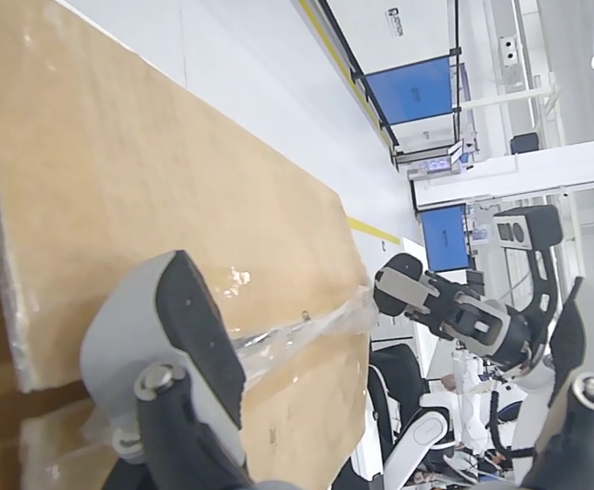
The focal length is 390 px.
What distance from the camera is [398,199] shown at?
533.1 cm

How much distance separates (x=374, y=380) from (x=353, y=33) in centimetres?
276.4

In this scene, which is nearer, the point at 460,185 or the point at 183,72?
the point at 183,72

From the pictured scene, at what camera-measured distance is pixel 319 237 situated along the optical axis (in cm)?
30.9

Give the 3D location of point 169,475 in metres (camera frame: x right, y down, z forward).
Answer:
(-0.022, 0.040, 0.070)

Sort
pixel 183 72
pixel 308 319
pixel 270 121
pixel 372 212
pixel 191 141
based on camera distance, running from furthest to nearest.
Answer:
pixel 372 212
pixel 270 121
pixel 183 72
pixel 308 319
pixel 191 141

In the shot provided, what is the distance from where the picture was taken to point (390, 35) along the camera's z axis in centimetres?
322.3

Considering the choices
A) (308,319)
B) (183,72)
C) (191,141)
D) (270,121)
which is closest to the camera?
(191,141)

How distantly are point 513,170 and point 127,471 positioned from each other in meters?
6.201

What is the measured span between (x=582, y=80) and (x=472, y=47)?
1969mm

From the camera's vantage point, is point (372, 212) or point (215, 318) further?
point (372, 212)

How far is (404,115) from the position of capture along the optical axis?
457.7 centimetres

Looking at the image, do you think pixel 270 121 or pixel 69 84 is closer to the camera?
pixel 69 84

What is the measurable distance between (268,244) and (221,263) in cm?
4.9

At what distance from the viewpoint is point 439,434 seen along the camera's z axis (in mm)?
1722

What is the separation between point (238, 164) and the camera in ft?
0.719

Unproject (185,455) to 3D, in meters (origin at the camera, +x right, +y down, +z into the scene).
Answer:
(-0.020, 0.037, 0.071)

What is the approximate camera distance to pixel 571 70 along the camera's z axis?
551.0cm

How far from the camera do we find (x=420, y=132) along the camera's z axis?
197.20 inches

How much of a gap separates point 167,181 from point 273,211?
0.295ft

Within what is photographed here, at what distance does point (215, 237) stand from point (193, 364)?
10.7 cm

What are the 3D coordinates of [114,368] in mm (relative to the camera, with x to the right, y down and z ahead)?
(-39, 27, 91)

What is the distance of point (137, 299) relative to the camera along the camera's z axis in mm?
97
